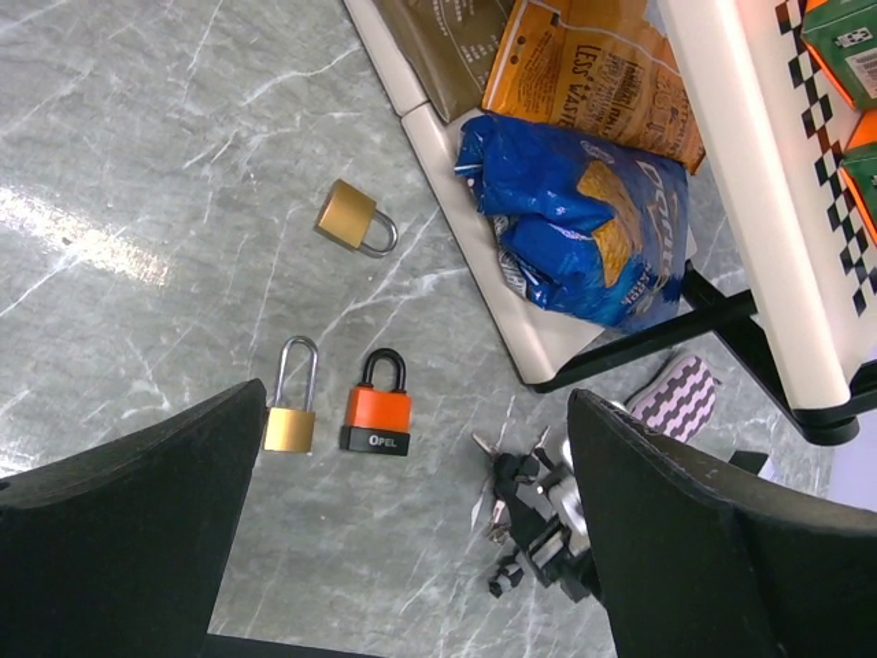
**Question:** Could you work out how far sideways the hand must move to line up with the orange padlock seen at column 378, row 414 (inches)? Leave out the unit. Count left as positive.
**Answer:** 1.3

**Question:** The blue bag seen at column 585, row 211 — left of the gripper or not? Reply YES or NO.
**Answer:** NO

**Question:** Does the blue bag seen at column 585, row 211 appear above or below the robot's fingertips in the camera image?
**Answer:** above

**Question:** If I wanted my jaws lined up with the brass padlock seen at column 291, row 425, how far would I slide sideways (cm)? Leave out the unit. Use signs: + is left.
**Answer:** 8.6

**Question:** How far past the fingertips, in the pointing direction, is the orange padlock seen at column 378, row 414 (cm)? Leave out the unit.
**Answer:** 10.4

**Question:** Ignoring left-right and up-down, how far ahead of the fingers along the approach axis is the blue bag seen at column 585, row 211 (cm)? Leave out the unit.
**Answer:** 18.3

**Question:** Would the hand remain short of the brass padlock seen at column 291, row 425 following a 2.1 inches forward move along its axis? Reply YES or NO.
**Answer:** YES

